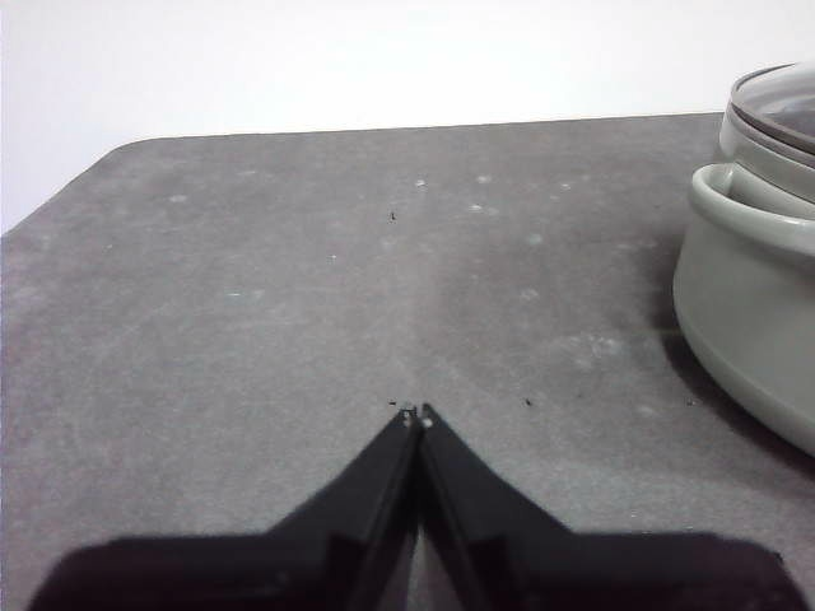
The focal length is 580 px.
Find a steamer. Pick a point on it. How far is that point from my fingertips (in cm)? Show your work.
Where the fingertips would meet: pixel (416, 422), depth ~ 13.3 cm
Steamer: pixel (751, 307), depth ~ 24.8 cm
Forward = object depth - fingertip depth = 24.8 - 13.3 = 11.5 cm
Right of the fingertips ~ 14.3 cm
Down from the fingertips ~ -2.6 cm
Straight-line distance = sqrt(forward**2 + right**2 + down**2) = sqrt(11.5**2 + 14.3**2 + (-2.6)**2) = 18.5 cm
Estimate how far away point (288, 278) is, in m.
0.430
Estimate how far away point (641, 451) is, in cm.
27.6
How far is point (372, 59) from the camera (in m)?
0.712
